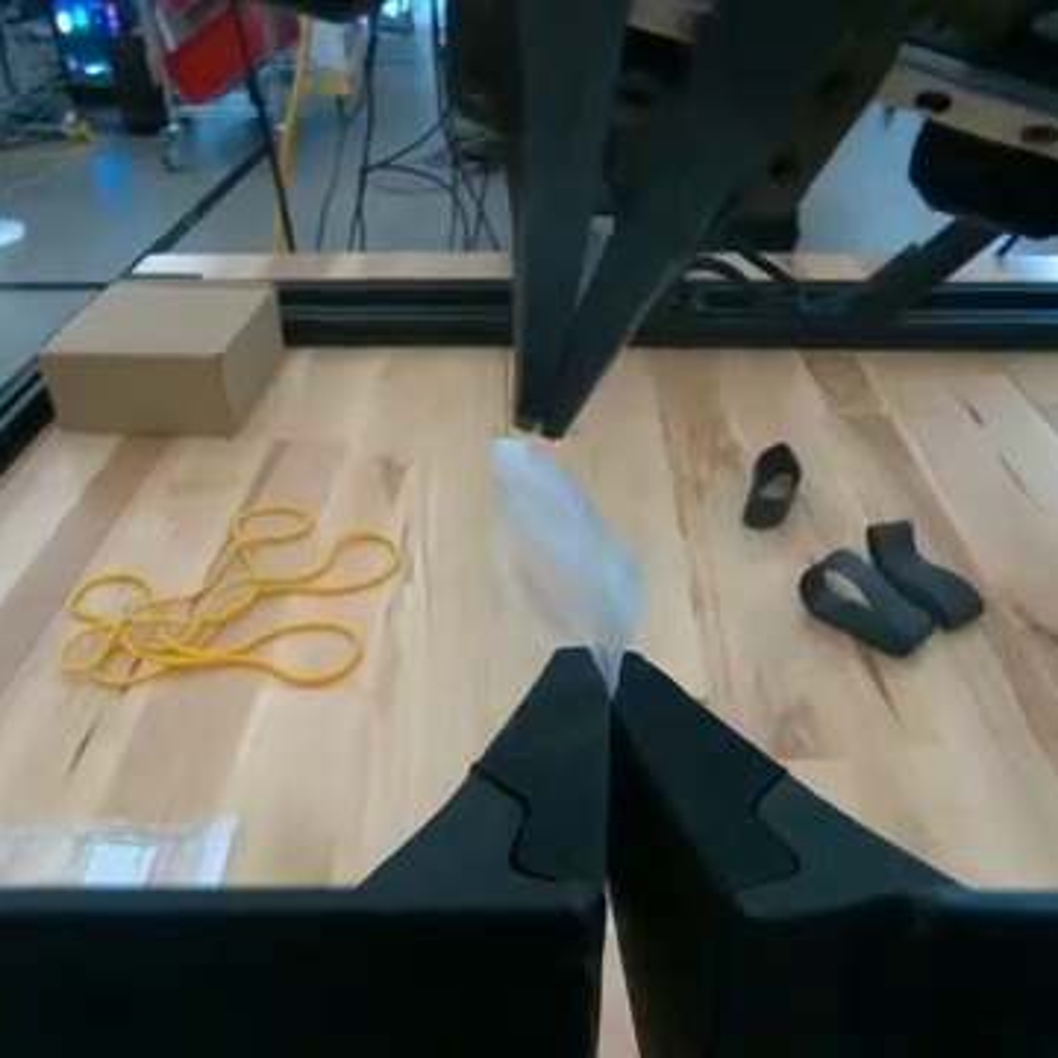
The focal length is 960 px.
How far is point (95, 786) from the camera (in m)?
0.34
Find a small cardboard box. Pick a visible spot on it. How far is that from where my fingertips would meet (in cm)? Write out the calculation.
Where the fingertips would meet: at (604, 704), depth ≈ 11.0 cm
Small cardboard box: at (166, 357), depth ≈ 51.5 cm
Ahead = object depth - fingertip depth = 51.5 - 11.0 = 40.5 cm
Right of the fingertips ≈ -20.0 cm
Down from the fingertips ≈ -11.7 cm
Distance = sqrt(ahead^2 + right^2 + down^2) = sqrt(40.5^2 + (-20.0)^2 + (-11.7)^2) = 46.7 cm
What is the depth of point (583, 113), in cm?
14.3
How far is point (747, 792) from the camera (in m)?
0.07
